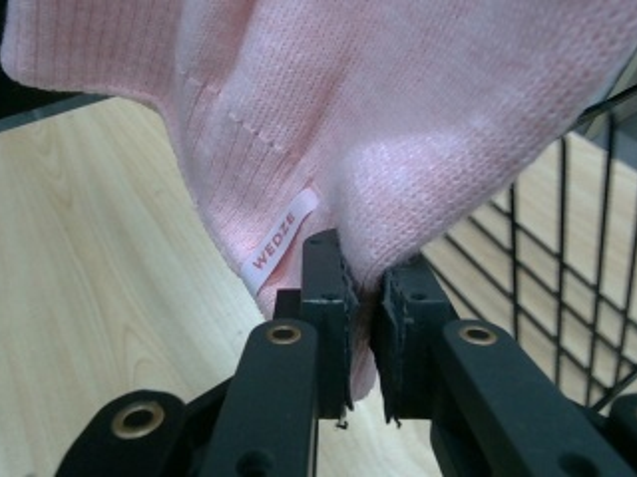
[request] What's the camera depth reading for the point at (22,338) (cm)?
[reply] 30.0
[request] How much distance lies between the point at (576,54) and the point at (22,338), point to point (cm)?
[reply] 35.3
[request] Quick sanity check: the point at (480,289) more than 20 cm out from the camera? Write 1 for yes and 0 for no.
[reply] 1
